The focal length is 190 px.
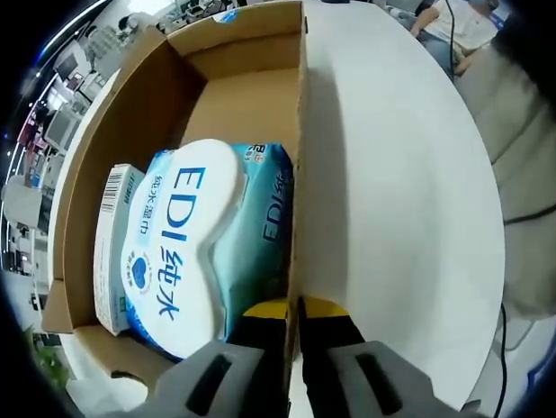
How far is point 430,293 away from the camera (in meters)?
0.10

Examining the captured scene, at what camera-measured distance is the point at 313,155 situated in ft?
0.47

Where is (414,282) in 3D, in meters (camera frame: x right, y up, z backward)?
(0.099, -0.054, -0.105)

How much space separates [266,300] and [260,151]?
0.261ft

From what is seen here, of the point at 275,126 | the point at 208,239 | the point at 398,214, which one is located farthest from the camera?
the point at 275,126

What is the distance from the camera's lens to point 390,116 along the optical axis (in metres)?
0.14

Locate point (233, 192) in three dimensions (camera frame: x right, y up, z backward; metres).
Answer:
(-0.019, 0.007, -0.080)

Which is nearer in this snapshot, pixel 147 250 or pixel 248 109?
pixel 147 250

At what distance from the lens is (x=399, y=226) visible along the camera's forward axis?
118 mm

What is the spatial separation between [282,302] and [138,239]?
86mm

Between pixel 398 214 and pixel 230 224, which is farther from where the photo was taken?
pixel 398 214

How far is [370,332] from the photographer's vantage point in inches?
4.04

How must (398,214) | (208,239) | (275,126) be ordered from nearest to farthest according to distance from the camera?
(208,239) < (398,214) < (275,126)

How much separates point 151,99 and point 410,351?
32.2 centimetres

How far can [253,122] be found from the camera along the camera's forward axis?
6.34 inches

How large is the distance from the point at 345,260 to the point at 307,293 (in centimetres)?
3.4

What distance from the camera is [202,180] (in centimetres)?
8.3

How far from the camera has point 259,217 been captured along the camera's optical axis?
3.48 inches

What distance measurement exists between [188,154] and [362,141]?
13.0cm

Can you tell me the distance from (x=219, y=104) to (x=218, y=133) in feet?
0.14

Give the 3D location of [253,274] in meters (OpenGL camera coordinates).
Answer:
(-0.012, -0.031, -0.086)

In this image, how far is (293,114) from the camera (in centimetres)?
15.6
